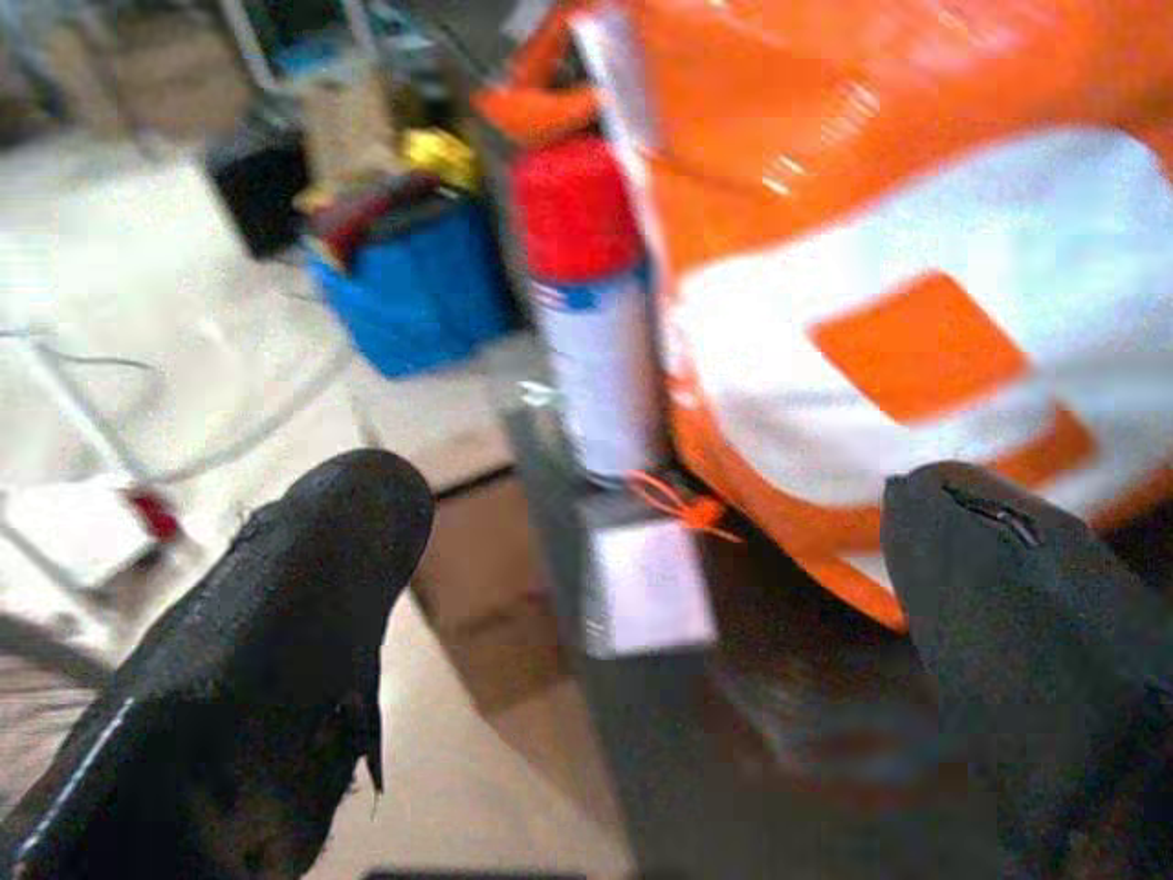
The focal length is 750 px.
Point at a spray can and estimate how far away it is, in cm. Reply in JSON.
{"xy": [583, 248], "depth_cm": 33.9}
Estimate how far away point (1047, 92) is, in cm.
21.5
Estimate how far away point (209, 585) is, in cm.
6.8
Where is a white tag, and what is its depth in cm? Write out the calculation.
Location: (653, 605)
Edges: (597, 593), (703, 580)
Apparent size = √((703 − 597)² + (593 − 580)²) = 107 px
Physical size ≈ 5.6 cm
Depth = focal length × physical size / apparent size = 750 × 5.6 / 107 = 39.3 cm
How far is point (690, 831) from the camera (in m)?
0.307
